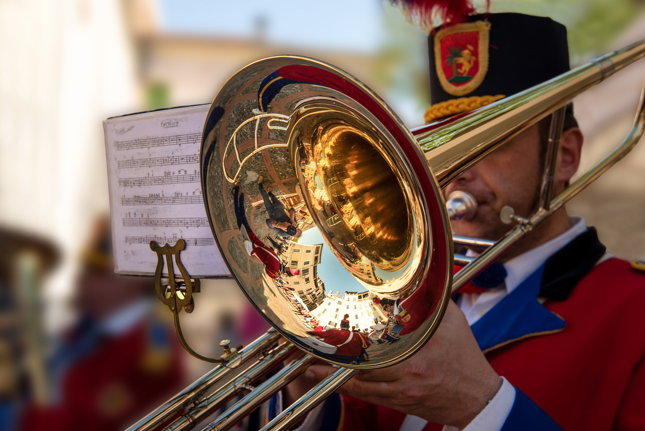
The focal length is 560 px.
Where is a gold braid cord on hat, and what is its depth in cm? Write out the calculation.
Location: (458, 106)
Endpoints: (423, 115), (505, 95)
Size in the image = √((505 − 423)² + (115 − 95)²) = 84 px
True size ≈ 9.3 cm
Depth = focal length × true size ÷ size in the image = 560 × 9.3 ÷ 84 = 62.0 cm
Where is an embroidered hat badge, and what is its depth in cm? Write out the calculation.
Location: (462, 56)
Endpoints: (454, 95), (469, 22)
Size in the image = √((469 − 454)² + (95 − 22)²) = 75 px
True size ≈ 8.1 cm
Depth = focal length × true size ÷ size in the image = 560 × 8.1 ÷ 75 = 60.5 cm
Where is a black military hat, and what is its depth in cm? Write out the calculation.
Location: (491, 59)
Endpoints: (431, 81), (565, 33)
Size in the image = √((565 − 431)² + (81 − 33)²) = 142 px
True size ≈ 15.6 cm
Depth = focal length × true size ÷ size in the image = 560 × 15.6 ÷ 142 = 61.5 cm
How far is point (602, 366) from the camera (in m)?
0.520
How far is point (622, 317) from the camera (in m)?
0.531
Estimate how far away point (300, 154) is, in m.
0.517
